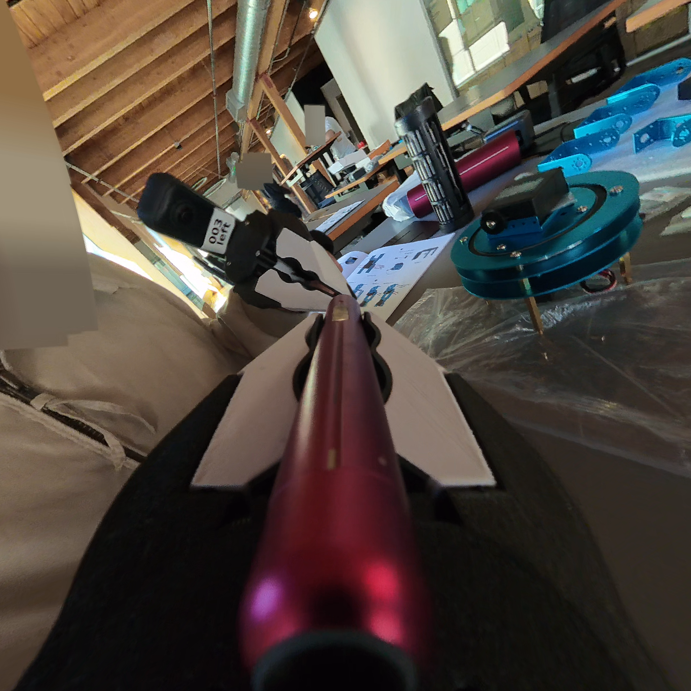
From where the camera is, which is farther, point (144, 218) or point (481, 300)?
point (481, 300)

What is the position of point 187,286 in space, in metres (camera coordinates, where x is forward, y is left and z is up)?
(4.988, 2.715, 1.012)

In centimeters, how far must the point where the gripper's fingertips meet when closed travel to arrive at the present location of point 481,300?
21.1

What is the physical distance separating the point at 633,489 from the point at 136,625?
0.643ft

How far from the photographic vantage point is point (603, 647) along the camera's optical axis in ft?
0.130

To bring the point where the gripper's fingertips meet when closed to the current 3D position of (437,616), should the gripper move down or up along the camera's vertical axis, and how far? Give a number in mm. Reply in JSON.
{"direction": "down", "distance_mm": 54}

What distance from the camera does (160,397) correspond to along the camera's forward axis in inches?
12.14

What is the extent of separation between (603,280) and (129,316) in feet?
1.520

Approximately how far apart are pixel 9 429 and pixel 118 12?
16.881ft

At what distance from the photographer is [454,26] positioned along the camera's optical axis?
12.764 ft

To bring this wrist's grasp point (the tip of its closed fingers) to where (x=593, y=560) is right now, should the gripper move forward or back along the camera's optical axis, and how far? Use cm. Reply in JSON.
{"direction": "back", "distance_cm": 10.1}

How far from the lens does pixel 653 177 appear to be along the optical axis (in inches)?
11.38

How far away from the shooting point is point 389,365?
9.7 centimetres

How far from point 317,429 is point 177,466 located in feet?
0.117

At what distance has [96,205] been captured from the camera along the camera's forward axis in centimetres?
421.8

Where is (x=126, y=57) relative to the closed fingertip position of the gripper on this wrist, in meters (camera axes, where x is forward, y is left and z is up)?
(3.424, 2.705, 3.544)

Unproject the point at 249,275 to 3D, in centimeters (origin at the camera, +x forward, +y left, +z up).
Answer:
(27.1, 9.0, 6.6)

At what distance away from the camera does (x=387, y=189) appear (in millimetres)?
1165

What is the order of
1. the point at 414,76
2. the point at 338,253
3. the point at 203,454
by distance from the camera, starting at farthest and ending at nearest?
the point at 414,76 → the point at 338,253 → the point at 203,454

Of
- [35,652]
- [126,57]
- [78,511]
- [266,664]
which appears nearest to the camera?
[266,664]

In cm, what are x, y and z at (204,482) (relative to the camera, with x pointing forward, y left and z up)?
(6.4, 3.1, -3.0)

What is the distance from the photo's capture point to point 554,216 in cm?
20.6

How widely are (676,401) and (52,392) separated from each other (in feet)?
1.458

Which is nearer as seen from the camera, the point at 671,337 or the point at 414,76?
the point at 671,337

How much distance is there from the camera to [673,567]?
0.116 metres

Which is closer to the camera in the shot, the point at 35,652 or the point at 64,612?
the point at 64,612

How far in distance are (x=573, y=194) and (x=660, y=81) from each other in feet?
1.410
